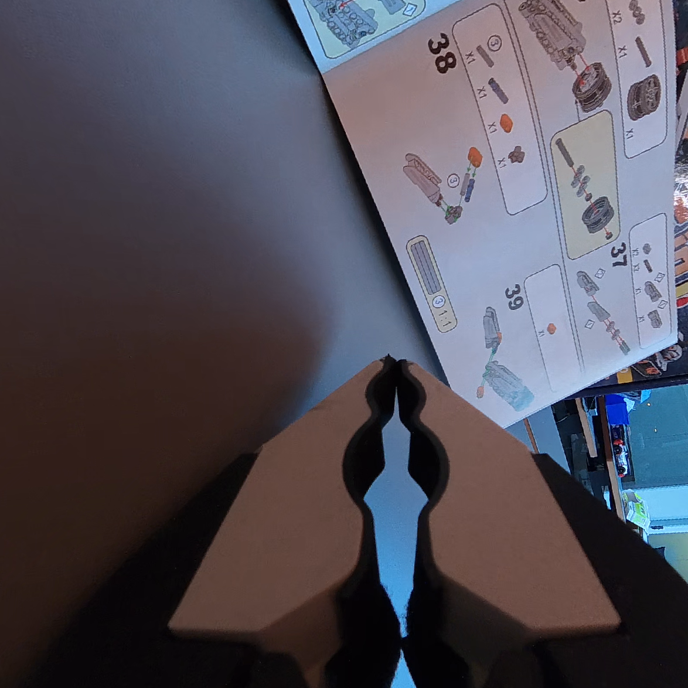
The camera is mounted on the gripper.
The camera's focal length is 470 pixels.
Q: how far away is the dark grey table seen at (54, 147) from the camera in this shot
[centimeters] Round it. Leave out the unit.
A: 9
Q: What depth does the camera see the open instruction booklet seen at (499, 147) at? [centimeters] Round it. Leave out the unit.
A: 19
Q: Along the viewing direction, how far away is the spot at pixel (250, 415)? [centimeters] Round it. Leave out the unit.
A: 11
